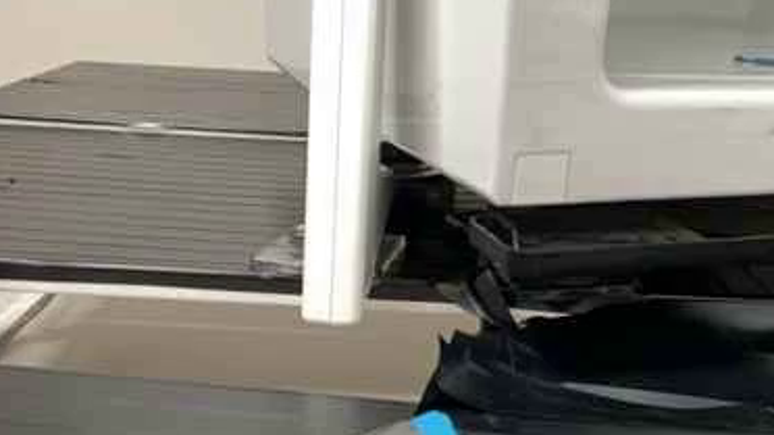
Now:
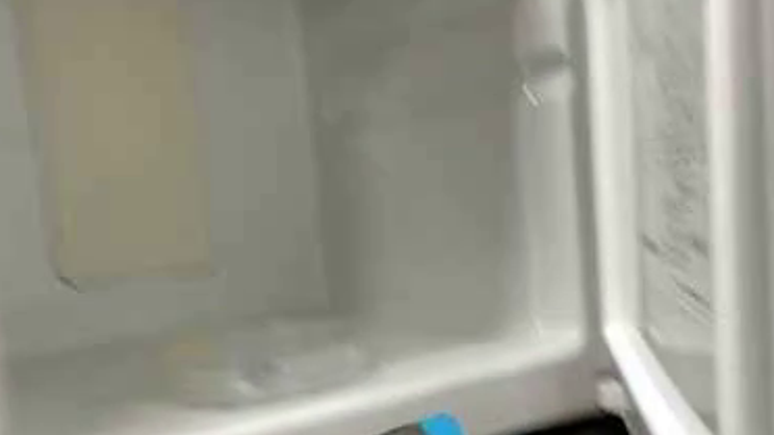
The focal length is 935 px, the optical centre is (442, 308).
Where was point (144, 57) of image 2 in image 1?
out of view
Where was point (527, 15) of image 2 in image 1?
out of view
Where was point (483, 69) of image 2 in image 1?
out of view
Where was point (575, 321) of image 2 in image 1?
out of view
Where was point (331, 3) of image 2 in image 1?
out of view
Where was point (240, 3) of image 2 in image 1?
out of view
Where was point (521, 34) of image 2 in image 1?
out of view
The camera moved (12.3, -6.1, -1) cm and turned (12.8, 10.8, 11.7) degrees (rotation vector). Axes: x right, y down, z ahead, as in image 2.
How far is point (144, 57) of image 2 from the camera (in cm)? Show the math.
Match in image 1: out of view, so can't triangulate
Depth by eye ≈ 59.8 cm
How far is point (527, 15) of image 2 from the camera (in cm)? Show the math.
Match in image 1: out of view, so can't triangulate
Depth by eye ≈ 47.4 cm
